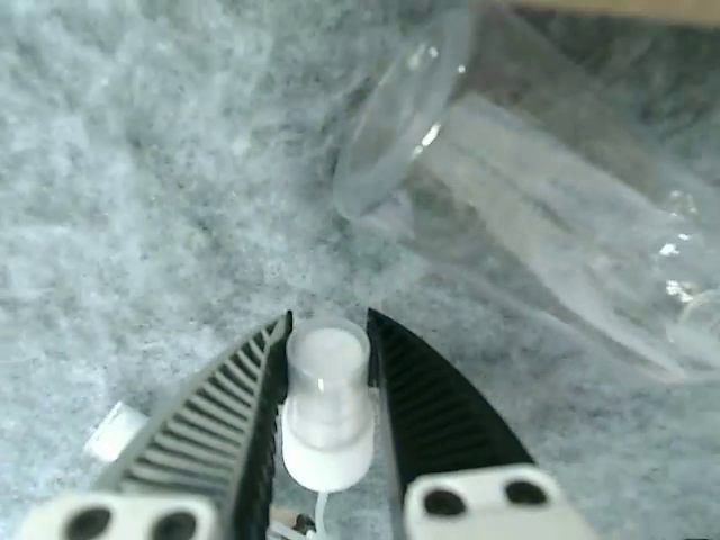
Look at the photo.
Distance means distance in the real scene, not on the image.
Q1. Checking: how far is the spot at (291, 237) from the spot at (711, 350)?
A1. Around 12.9 cm.

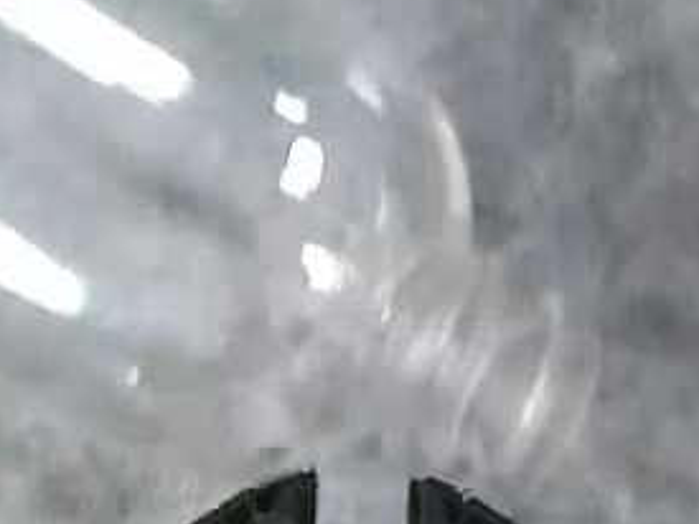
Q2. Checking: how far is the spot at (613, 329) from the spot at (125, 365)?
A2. Around 5.7 cm.

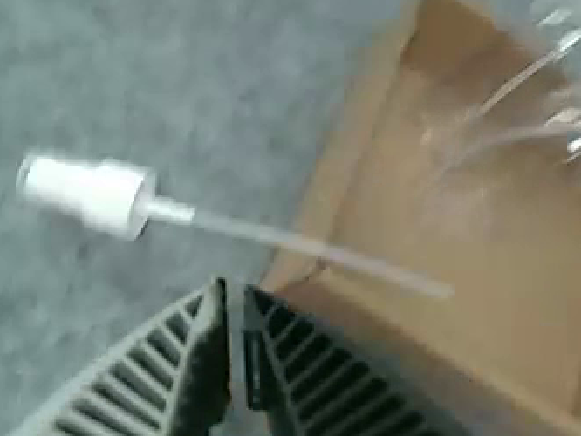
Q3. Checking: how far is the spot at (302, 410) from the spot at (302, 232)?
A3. Around 20.7 cm.

